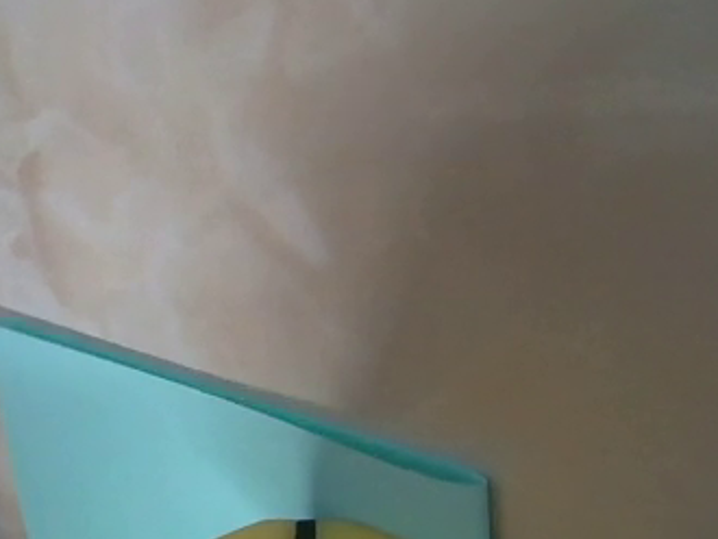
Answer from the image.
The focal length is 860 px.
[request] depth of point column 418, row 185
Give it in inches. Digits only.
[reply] 2.9
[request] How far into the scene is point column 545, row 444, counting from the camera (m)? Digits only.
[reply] 0.074
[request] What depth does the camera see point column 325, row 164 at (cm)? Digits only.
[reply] 8.1
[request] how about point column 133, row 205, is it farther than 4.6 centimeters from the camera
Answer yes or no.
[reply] Yes
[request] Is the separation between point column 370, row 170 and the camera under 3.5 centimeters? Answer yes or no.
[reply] No
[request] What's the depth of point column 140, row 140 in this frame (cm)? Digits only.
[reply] 9.9
